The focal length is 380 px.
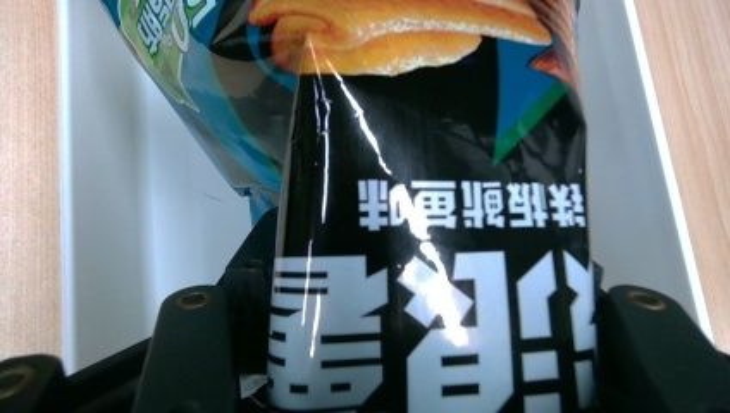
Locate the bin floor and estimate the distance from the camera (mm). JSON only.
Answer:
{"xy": [129, 214], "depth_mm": 150}

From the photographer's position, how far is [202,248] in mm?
159

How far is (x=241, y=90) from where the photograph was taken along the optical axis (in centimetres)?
7.6

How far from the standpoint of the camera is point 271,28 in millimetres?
63

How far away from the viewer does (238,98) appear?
0.079 metres

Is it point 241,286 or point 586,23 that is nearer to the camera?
point 241,286

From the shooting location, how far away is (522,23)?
6.4cm

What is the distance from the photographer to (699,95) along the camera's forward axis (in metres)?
0.273

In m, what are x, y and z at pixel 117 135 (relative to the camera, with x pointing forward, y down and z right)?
(0.149, -0.029, -0.099)

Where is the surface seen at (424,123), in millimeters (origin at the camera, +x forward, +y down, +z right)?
(62, -14, 10)

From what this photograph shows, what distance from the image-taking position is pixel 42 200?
0.479 ft

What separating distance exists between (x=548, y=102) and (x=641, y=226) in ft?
0.358

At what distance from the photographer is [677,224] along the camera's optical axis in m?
0.130

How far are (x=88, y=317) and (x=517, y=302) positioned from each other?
13.9cm

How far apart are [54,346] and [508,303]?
0.165 m

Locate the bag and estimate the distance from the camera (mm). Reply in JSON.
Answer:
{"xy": [431, 198], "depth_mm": 61}

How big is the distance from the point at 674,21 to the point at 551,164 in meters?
0.321

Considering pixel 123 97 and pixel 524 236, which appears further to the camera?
pixel 123 97

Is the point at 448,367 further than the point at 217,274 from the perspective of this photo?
No
